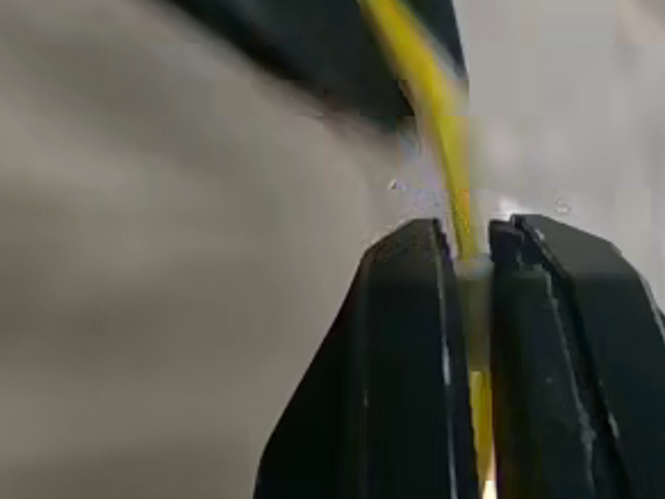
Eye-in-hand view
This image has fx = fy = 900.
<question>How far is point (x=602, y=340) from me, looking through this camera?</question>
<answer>2.7 inches</answer>
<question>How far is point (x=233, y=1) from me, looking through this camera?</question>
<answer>3.7 inches</answer>
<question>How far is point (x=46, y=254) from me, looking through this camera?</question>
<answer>6.8 inches</answer>
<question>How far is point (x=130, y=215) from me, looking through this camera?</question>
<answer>7.3 inches</answer>
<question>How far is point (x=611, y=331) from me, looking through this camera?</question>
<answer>2.7 inches</answer>
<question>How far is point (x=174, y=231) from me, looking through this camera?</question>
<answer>7.5 inches</answer>
